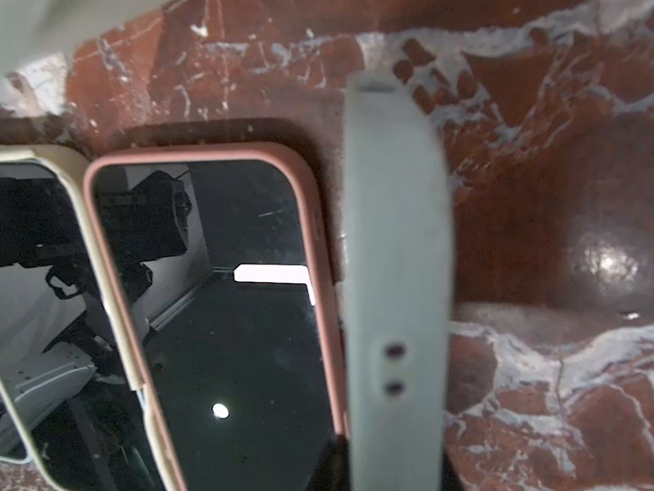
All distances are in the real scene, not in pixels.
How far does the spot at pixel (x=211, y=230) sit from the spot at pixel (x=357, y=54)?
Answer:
approx. 65 millimetres
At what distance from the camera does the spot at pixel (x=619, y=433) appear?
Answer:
approx. 118 millimetres
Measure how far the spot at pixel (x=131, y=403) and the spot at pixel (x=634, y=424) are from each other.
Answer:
approx. 173 millimetres
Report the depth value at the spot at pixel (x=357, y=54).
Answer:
approx. 102 millimetres
